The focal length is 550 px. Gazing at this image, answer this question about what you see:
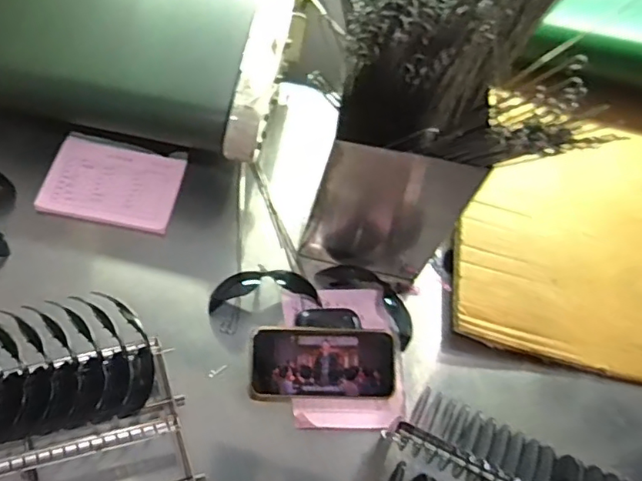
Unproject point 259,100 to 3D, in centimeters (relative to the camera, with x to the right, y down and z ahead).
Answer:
(-8.2, -16.8, 68.6)

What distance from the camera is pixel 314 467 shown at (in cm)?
121.2

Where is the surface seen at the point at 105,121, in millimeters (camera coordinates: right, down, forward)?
(-294, -160, 714)

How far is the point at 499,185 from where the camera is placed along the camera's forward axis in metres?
0.798

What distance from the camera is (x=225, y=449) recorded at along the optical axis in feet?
3.708

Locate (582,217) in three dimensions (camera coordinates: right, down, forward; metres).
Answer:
(0.325, -0.024, 0.815)

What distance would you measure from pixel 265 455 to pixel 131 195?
28.31 inches

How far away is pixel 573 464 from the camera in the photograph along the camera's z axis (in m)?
0.509

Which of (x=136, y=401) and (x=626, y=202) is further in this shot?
(x=626, y=202)

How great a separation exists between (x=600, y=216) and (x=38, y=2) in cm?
80.1

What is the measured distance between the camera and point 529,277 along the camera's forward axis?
2.454ft

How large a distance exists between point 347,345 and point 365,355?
22mm

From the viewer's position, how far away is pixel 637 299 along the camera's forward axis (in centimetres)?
76.5

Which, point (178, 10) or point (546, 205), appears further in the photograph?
point (546, 205)

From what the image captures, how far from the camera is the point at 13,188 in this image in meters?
0.688

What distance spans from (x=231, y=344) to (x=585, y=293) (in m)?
0.438

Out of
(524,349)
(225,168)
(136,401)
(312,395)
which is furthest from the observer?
(225,168)

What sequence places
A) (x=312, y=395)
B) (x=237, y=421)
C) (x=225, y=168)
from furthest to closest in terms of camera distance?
(x=237, y=421), (x=225, y=168), (x=312, y=395)

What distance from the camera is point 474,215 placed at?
2.535 ft

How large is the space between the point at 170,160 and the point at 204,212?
0.094 m

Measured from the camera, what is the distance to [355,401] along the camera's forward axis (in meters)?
0.607

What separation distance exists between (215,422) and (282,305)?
0.592 meters

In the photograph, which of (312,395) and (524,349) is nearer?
(312,395)
